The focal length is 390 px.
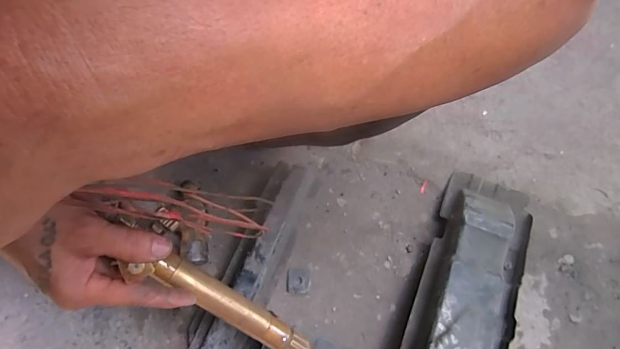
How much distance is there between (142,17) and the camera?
0.313ft

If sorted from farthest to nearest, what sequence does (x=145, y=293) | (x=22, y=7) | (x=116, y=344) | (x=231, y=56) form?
(x=116, y=344) > (x=145, y=293) > (x=231, y=56) > (x=22, y=7)

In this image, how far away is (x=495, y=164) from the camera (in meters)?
0.579

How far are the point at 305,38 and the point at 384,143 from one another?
0.494 metres

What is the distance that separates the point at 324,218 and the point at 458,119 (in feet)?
0.831

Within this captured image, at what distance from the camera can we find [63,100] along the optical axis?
91 millimetres

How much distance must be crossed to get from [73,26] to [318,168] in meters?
0.513

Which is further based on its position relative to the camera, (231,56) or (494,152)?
(494,152)

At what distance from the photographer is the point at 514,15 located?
5.83 inches

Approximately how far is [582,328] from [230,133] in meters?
0.634

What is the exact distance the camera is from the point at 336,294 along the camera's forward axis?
0.553 meters

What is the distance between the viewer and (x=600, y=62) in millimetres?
562

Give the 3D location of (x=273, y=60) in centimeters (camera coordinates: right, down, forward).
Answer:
(-1.1, -3.3, 11.3)

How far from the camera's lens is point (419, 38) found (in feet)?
0.443

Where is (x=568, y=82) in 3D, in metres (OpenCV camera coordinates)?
(0.380, -0.136, 0.568)

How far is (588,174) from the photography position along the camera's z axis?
566 mm

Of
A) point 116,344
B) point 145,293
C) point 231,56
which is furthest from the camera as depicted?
point 116,344

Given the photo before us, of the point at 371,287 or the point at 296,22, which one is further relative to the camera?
the point at 371,287

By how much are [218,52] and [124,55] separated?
2.3cm

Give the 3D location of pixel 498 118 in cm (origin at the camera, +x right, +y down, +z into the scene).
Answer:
(28.1, -8.4, 57.6)

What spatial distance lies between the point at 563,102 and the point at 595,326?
0.326 metres

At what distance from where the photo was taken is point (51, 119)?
0.093 m

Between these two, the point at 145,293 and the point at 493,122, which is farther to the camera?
the point at 493,122
